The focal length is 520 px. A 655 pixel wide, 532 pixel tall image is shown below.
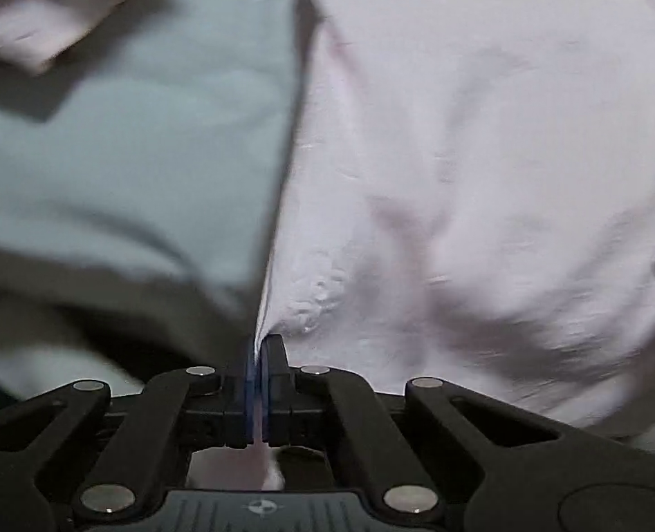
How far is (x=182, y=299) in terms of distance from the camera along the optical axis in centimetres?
24.8

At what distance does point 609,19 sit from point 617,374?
1.095ft

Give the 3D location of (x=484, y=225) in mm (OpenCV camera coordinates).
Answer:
(85, -21, 271)

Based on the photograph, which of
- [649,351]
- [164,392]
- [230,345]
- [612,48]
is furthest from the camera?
[612,48]

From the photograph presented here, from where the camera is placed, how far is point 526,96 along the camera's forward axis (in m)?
0.315

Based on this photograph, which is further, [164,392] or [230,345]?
[230,345]

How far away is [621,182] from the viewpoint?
322 mm

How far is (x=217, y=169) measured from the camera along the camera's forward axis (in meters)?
0.251

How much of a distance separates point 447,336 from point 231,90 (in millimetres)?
176

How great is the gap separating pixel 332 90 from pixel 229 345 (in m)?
0.145

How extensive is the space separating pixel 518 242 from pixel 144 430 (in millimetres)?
247

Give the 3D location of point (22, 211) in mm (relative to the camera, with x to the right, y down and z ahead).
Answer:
(-148, -25, 219)

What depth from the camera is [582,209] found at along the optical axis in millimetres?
302

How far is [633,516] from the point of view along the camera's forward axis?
0.053 meters

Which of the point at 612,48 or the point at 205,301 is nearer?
the point at 205,301

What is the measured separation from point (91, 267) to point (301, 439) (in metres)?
0.174

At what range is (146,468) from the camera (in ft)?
0.216

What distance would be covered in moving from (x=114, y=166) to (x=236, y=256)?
0.076 metres

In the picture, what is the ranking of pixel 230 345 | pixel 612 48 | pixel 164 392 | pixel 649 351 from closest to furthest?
pixel 164 392 < pixel 230 345 < pixel 649 351 < pixel 612 48

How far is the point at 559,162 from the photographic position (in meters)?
0.306

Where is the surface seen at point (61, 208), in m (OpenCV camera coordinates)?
(-0.128, -0.027, 0.225)

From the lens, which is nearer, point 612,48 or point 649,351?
point 649,351

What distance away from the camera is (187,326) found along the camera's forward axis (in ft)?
0.867
